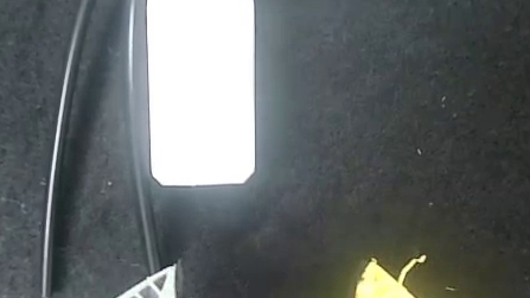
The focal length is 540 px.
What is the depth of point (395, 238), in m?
0.140
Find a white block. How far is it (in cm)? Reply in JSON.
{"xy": [200, 61], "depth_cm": 10.6}
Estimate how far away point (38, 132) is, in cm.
13.7
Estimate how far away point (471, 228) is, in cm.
13.9
